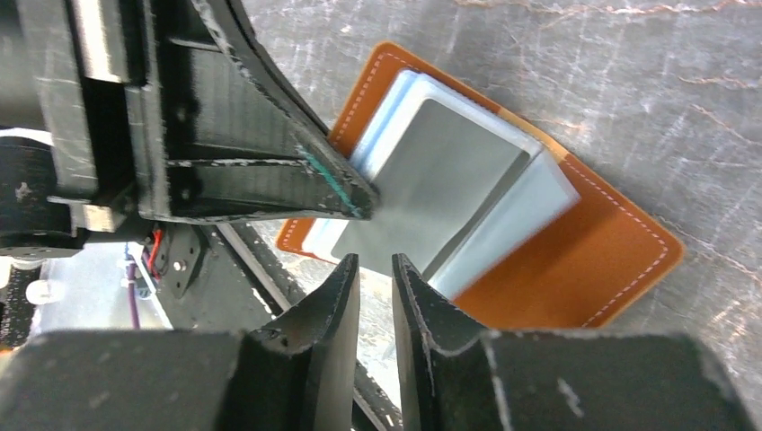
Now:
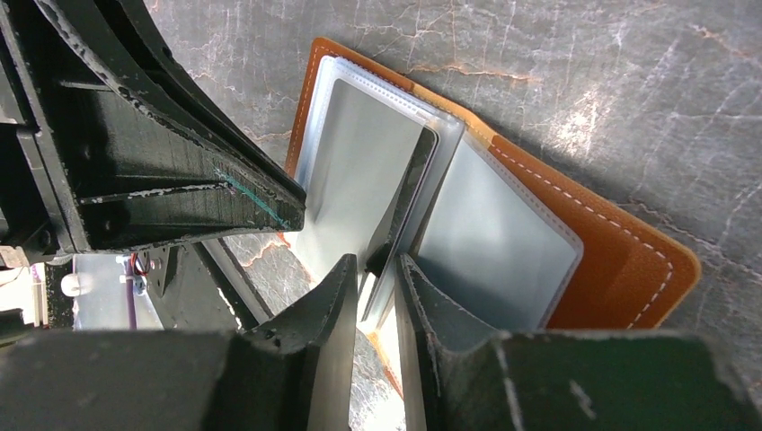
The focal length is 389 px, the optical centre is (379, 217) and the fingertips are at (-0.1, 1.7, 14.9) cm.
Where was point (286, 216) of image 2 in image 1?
[358, 203]
